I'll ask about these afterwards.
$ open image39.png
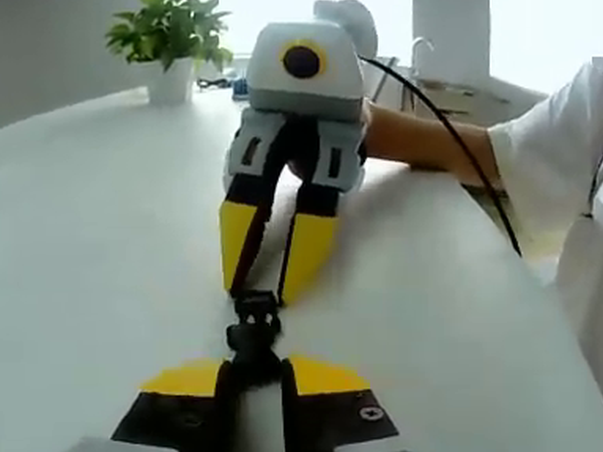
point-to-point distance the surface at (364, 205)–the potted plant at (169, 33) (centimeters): 80.2
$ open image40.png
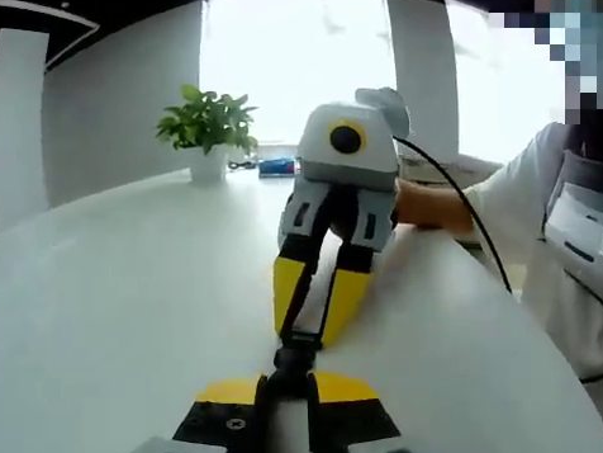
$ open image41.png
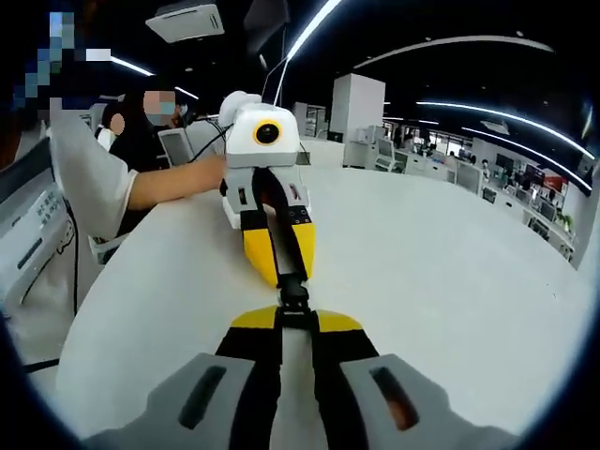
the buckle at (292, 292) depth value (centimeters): 14.3
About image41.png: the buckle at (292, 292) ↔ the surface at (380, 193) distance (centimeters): 37.8
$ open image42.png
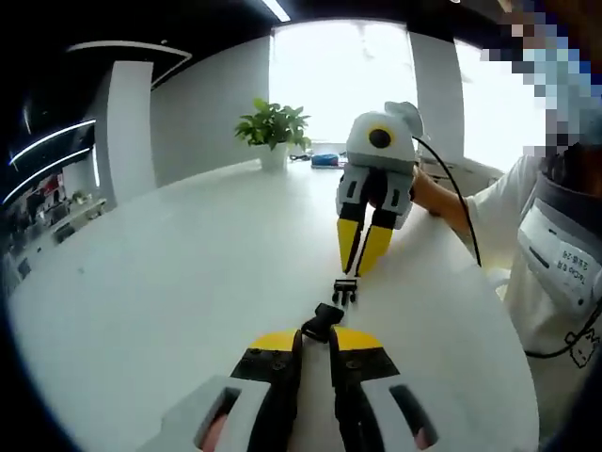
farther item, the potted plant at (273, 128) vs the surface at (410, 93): surface at (410, 93)
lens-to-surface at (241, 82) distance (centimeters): 192.3
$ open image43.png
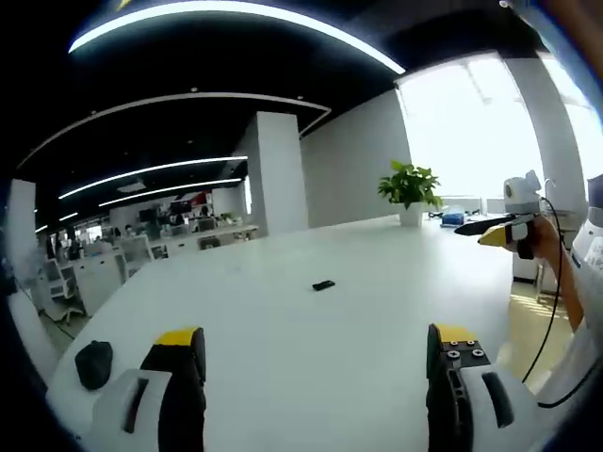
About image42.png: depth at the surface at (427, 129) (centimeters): 181.5
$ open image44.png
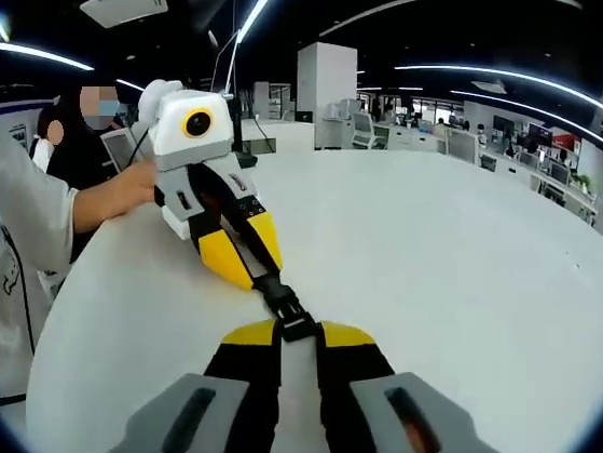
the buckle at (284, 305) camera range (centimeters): 14.3
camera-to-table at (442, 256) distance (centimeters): 20.7
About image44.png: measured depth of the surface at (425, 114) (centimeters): 470.3
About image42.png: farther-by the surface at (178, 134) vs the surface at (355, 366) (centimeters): 223.7
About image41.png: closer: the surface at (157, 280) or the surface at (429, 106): surface at (157, 280)
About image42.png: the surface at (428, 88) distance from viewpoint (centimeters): 156.7
